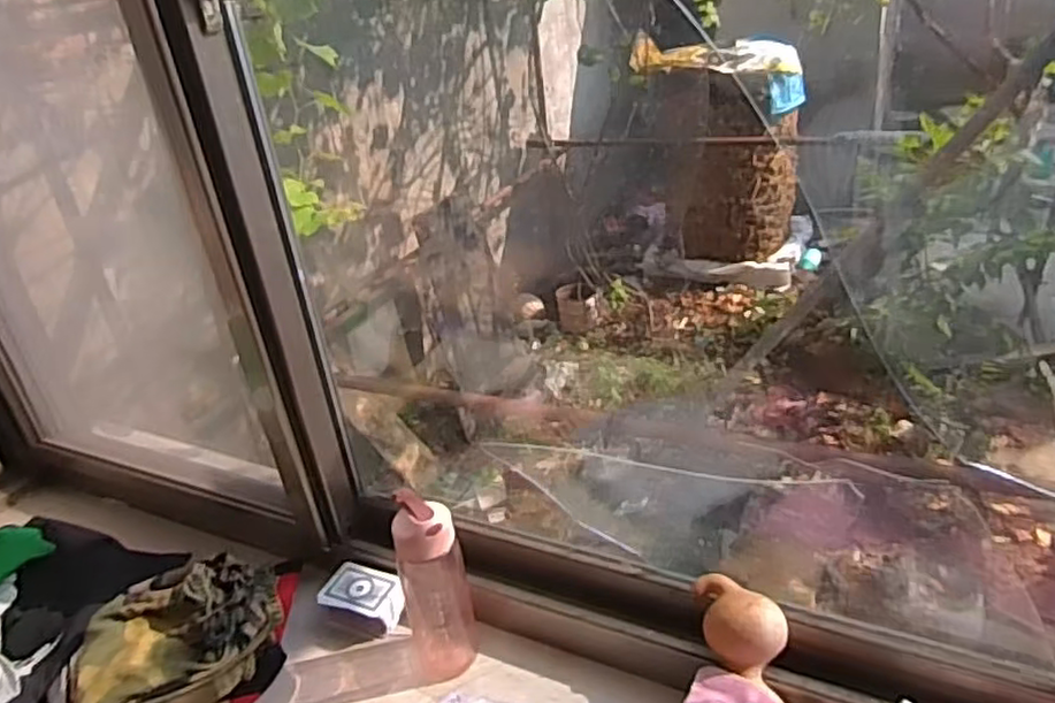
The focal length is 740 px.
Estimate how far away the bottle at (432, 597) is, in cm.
76.5
